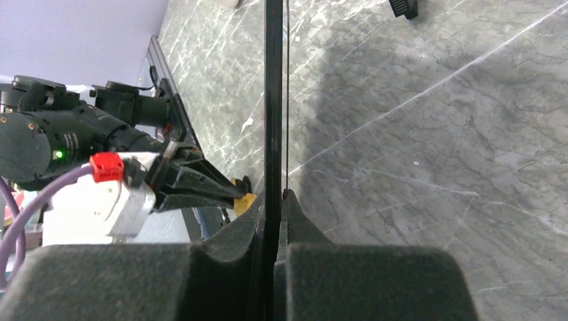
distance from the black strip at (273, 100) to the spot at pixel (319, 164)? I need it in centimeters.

21.1 centimeters

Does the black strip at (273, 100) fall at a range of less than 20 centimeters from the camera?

yes

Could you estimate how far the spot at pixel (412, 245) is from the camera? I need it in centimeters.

22.2 centimeters

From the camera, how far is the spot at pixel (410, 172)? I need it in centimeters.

22.7 centimeters

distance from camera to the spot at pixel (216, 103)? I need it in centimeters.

48.0 centimeters

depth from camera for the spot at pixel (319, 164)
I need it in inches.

11.8 inches

